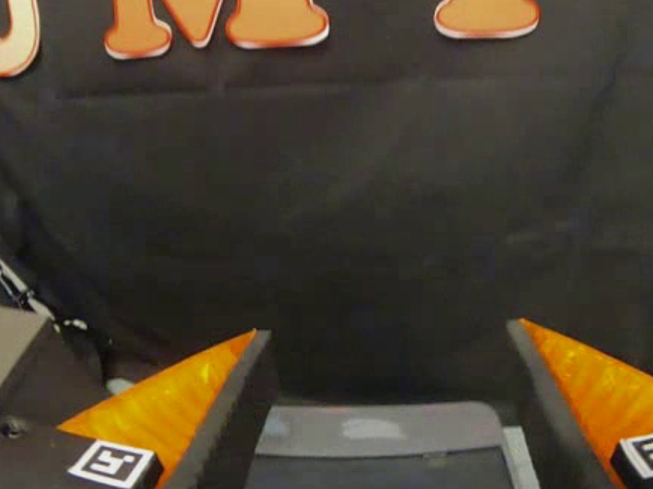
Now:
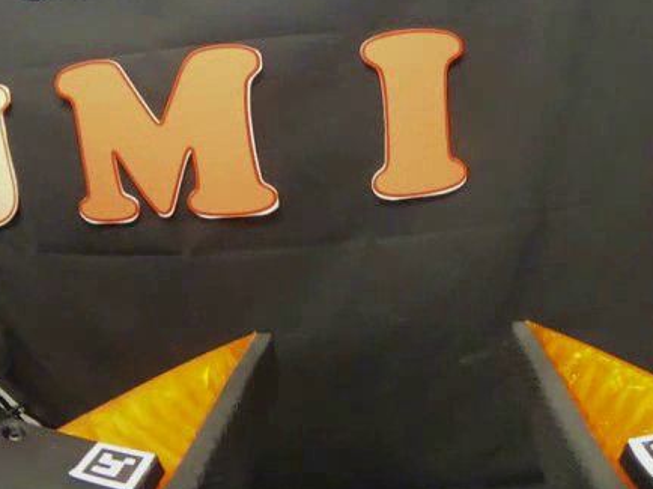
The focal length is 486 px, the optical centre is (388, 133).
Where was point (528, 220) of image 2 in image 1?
[599, 81]
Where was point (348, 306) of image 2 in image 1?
[394, 159]
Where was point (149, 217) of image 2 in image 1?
[182, 47]
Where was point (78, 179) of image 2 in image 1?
[107, 9]
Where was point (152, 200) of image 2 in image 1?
[187, 27]
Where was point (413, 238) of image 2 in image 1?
[475, 82]
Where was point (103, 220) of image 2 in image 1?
[130, 53]
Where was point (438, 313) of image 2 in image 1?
[492, 177]
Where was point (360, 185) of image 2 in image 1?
[421, 16]
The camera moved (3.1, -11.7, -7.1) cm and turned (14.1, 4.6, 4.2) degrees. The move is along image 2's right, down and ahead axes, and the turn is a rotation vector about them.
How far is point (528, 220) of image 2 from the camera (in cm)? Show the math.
In image 1: (599, 81)
Lens distortion: too large to triangulate
Depth by eye ≈ 84.6 cm
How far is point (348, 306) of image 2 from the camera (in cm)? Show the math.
In image 1: (394, 159)
Lens distortion: too large to triangulate
Depth by eye ≈ 81.2 cm
